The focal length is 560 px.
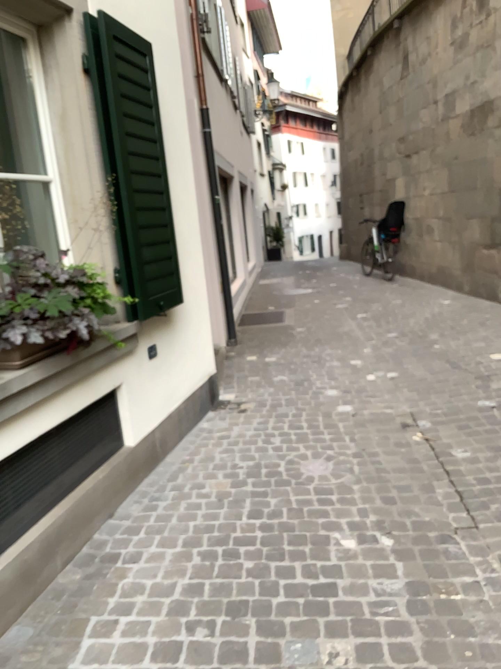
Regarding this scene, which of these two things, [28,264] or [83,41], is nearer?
[28,264]

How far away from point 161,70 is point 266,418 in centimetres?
243

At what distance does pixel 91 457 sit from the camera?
279 cm

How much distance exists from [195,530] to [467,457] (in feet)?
5.24

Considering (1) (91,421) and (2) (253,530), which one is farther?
(1) (91,421)

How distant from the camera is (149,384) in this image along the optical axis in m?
3.31

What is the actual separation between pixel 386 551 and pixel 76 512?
4.52 feet

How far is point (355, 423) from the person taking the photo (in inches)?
149

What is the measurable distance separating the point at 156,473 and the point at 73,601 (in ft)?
3.45

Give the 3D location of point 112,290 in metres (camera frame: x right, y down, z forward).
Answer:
(-0.70, -0.21, 2.84)

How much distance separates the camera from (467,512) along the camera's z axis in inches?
105

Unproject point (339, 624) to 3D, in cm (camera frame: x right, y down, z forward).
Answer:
(31, 103, 199)

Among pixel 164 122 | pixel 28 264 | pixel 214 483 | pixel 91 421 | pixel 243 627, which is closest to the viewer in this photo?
pixel 243 627

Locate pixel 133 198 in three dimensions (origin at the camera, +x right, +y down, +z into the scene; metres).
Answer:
(-0.62, -0.71, 2.97)

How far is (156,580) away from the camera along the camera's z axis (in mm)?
2281

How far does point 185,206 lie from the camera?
154 inches

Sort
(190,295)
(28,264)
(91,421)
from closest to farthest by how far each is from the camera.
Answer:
(28,264)
(91,421)
(190,295)

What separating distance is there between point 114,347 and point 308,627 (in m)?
1.56

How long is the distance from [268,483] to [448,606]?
116 centimetres

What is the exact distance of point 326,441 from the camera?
3.52m

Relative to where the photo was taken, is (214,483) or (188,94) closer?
(214,483)

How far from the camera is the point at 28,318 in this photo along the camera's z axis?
7.03 feet

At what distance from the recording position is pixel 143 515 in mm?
2762
